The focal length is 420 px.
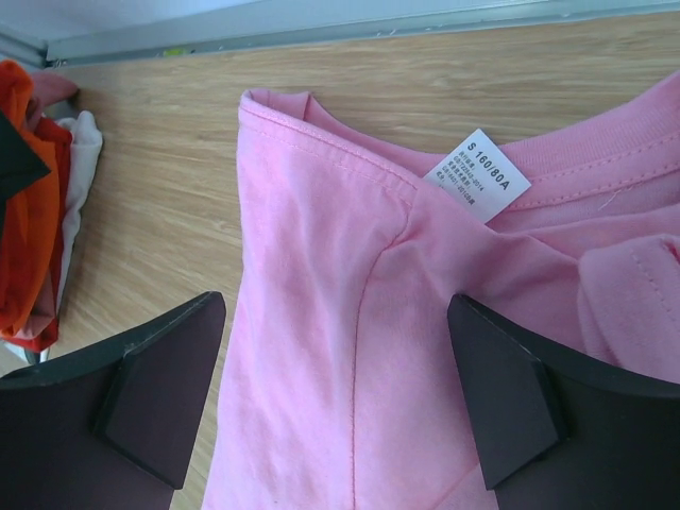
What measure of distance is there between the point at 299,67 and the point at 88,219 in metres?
0.25

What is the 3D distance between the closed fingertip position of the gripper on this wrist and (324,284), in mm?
21

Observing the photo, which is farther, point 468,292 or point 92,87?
point 92,87

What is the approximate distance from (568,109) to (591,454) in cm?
11.0

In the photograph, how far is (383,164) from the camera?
0.16 m

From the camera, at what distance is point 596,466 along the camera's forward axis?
0.07 metres

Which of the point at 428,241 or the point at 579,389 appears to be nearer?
the point at 579,389

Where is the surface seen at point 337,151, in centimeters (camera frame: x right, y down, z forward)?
(-0.2, -4.1, 16.6)

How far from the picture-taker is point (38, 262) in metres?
0.32

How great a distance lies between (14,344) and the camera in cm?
36.6

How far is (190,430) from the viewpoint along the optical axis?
120 millimetres

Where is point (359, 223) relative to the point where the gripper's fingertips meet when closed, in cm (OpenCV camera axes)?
(1.0, -3.0, 1.2)

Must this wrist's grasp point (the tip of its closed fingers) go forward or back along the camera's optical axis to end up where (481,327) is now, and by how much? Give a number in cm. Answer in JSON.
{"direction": "back", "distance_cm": 3.3}

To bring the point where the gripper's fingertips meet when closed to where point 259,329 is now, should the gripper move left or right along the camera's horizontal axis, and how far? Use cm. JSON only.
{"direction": "left", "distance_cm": 3.4}

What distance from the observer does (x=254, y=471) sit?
0.19m

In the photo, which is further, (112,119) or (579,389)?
(112,119)

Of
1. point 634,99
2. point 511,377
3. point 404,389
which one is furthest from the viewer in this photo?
point 404,389

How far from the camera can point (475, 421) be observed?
121mm

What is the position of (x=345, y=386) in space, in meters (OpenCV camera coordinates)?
(0.002, 0.051, 0.161)

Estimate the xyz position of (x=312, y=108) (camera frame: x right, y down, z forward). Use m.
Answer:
(-0.013, -0.068, 0.194)

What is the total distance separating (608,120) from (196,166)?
21.9 centimetres

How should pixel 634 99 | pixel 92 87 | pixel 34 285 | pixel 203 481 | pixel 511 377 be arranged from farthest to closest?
pixel 92 87 → pixel 34 285 → pixel 203 481 → pixel 634 99 → pixel 511 377

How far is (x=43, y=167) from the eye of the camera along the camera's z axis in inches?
11.48

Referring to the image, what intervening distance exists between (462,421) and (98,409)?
111mm

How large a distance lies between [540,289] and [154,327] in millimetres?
113

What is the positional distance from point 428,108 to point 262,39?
131 millimetres

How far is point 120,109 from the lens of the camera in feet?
1.09
